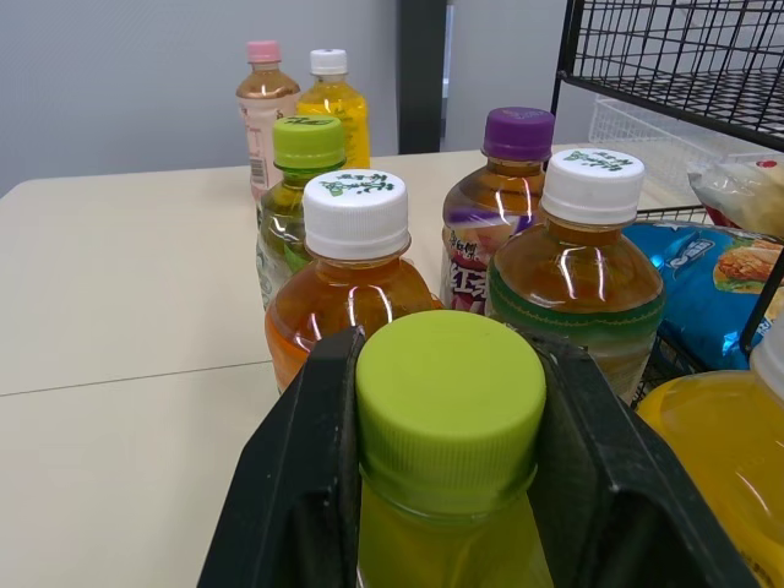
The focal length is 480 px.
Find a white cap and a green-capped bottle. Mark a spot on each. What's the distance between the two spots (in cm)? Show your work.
White cap: at (355, 207), depth ≈ 12.7 cm
Green-capped bottle: at (309, 143), depth ≈ 19.2 cm
Offset in the image plane ≈ 4.4 cm
Depth offset = 19.2 − 12.7 = 6.5 cm
Total distance = √(offset in the image plane² + depth offset²) = √(4.4² + 6.5²) = 7.8 cm
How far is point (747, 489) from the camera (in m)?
0.09
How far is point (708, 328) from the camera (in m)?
0.21
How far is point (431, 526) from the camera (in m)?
0.08
